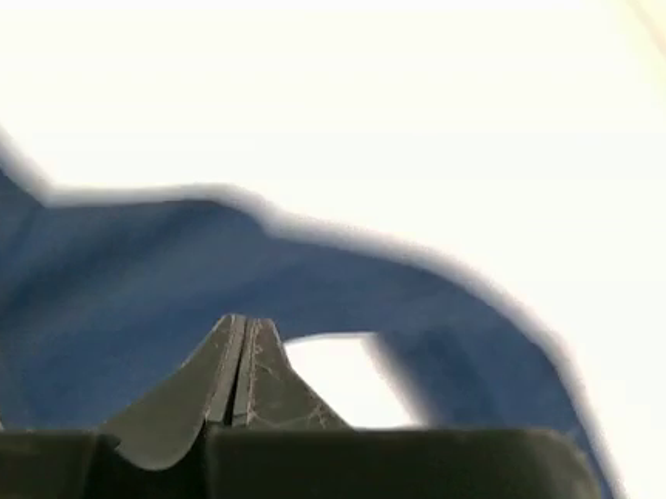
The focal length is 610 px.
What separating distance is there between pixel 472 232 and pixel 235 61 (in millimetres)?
224

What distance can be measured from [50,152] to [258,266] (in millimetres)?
144

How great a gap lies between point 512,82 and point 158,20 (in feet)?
0.846

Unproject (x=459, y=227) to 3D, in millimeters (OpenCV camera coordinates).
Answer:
(93, -16, 465)

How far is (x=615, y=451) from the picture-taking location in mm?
651

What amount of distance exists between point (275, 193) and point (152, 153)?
3.25 inches

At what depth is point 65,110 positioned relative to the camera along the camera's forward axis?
309 millimetres

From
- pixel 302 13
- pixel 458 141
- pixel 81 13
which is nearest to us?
pixel 81 13

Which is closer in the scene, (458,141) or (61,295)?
(61,295)

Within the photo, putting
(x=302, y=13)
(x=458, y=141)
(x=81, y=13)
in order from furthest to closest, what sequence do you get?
1. (x=458, y=141)
2. (x=302, y=13)
3. (x=81, y=13)

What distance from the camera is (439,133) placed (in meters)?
0.433

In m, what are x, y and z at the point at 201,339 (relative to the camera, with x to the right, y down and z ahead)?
(-0.082, 0.056, 0.370)

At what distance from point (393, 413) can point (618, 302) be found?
250 millimetres

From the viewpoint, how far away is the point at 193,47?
334 mm

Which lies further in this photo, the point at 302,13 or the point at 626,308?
the point at 626,308

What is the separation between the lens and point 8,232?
30.8 centimetres

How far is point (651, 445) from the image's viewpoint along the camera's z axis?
0.681 meters

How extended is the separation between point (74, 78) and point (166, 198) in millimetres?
82

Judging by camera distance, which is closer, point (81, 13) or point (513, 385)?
point (81, 13)

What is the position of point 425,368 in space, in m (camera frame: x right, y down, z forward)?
(0.070, 0.092, 0.474)

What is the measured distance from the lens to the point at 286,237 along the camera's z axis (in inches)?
15.56

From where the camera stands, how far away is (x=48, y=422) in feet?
1.119

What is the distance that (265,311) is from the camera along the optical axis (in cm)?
39.9
